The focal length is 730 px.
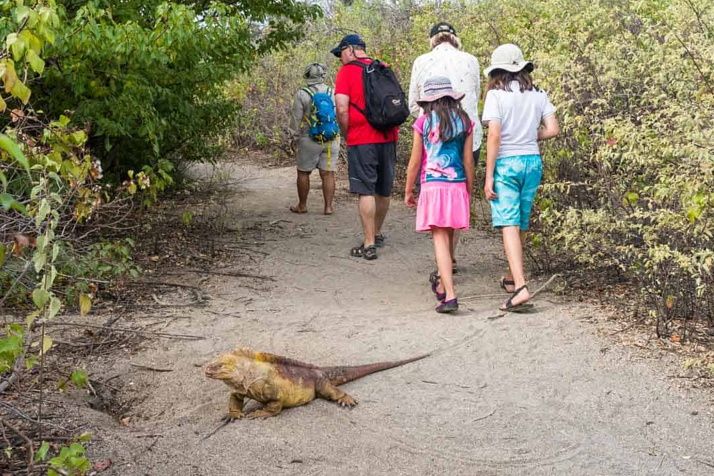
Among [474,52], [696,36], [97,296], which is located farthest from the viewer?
[474,52]

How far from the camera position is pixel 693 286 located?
18.6 feet

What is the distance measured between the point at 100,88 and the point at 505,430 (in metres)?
4.65

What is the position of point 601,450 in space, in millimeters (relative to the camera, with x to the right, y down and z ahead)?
(1279, 1115, 3802)

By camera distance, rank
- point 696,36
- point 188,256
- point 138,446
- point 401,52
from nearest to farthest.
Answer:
point 138,446
point 696,36
point 188,256
point 401,52

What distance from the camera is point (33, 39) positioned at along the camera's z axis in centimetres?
253

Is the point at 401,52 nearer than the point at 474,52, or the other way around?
the point at 474,52

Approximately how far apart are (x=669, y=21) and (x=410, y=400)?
12.7 feet

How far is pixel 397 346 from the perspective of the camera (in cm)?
523

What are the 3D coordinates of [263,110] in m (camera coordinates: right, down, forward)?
(-2.10, -2.86, 16.29)

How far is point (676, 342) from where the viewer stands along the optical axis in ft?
16.8

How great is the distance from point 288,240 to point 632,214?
427 cm

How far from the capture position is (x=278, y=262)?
7715 mm

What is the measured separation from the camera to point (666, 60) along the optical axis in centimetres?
541

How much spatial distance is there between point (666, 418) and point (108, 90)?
17.2 feet

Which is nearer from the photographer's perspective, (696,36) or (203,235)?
(696,36)

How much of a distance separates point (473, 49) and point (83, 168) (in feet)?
22.5

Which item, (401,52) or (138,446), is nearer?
(138,446)

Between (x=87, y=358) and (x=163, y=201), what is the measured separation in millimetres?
5829

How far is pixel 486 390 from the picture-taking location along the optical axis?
4509mm

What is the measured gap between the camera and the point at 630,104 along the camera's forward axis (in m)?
6.05

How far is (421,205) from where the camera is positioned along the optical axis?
5.98 m

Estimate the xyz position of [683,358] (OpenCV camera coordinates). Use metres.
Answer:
(2.19, 0.81, 4.87)
